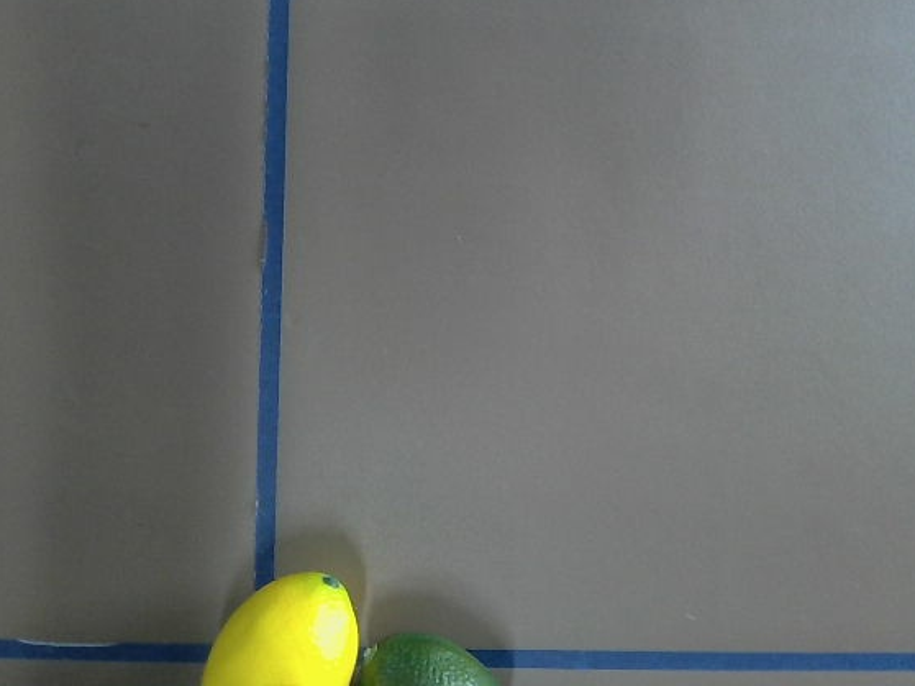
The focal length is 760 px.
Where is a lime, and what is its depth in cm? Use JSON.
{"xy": [405, 660], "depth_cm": 35.0}
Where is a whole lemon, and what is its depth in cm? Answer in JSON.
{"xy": [292, 635], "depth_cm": 33.0}
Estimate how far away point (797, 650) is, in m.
0.391
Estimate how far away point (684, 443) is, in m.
0.381
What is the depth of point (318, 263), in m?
0.367
